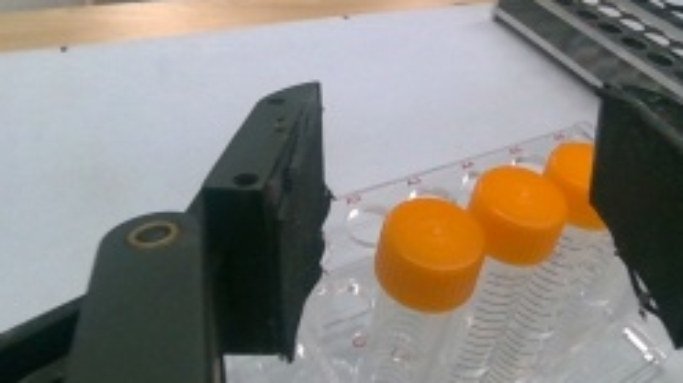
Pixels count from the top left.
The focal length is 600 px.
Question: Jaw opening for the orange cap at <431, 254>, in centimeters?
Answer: 1.9 cm

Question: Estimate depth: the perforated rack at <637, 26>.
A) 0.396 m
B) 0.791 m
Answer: A

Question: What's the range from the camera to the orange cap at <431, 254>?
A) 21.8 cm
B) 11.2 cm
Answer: B

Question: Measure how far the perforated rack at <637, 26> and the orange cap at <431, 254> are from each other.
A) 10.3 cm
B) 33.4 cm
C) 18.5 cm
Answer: B

